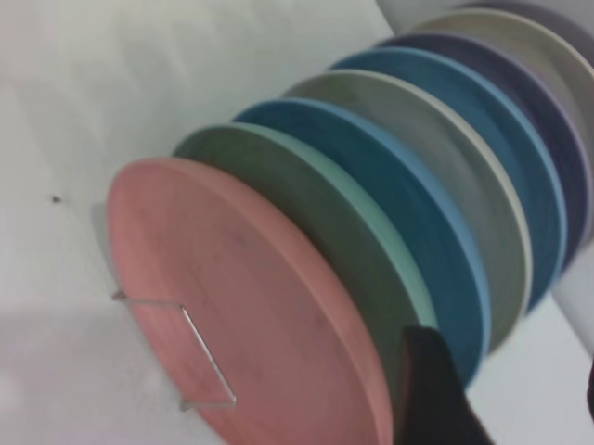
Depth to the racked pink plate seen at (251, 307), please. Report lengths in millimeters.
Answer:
Approximately 274mm
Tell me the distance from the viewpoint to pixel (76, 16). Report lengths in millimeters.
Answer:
Approximately 385mm
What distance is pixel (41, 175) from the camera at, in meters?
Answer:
Approximately 0.359m
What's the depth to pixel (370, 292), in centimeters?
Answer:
Approximately 22.9cm
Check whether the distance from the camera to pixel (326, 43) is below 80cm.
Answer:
Yes
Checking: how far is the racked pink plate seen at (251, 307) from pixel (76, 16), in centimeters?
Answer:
Approximately 24.8cm
